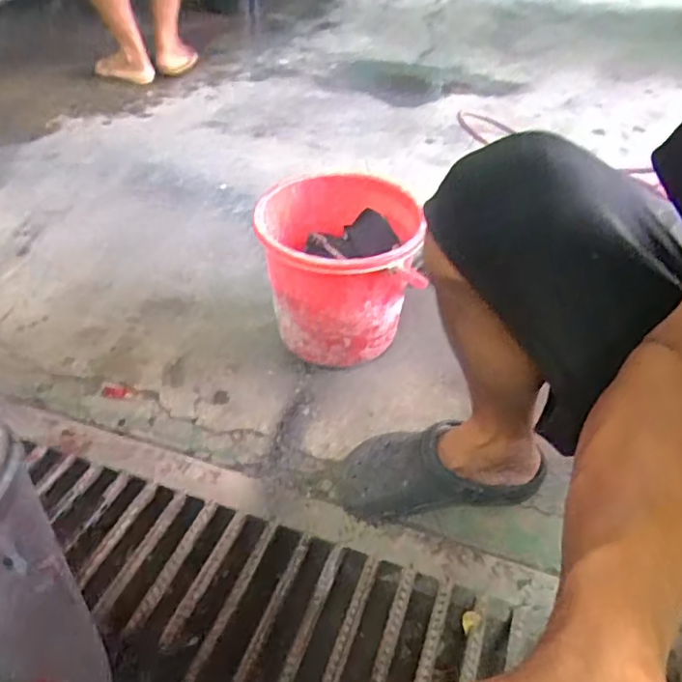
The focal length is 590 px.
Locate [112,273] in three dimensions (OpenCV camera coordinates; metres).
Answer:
(-0.450, -0.132, 1.157)

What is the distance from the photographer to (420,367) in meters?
0.973

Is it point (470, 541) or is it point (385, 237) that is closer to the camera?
point (470, 541)

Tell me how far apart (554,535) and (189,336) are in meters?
0.643

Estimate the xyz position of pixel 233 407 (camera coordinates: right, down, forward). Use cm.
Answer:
(-16.5, 10.2, 90.3)

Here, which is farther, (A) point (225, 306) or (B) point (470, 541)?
(A) point (225, 306)

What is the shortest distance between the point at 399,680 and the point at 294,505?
255mm

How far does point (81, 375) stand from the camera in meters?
0.956

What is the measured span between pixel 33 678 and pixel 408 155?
5.393ft

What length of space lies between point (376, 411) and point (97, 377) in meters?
0.454

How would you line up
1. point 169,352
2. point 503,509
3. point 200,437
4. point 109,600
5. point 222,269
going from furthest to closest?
point 222,269 → point 169,352 → point 200,437 → point 503,509 → point 109,600

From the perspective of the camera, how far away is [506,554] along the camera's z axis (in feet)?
2.431

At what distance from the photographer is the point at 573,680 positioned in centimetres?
18.2

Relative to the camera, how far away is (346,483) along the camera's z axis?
0.758 metres

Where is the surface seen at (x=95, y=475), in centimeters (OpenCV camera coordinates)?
(-34.4, 18.8, 82.2)

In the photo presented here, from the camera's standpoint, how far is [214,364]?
953mm

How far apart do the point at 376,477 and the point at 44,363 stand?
60.5 cm

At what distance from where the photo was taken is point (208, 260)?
118.3 cm

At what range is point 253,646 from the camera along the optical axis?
2.149 ft

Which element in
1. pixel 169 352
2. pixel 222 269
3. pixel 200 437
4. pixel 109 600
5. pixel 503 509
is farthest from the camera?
pixel 222 269

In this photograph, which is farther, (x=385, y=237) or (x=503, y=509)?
(x=385, y=237)

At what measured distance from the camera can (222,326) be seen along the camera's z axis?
3.396ft

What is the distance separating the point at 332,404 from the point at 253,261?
0.380 m
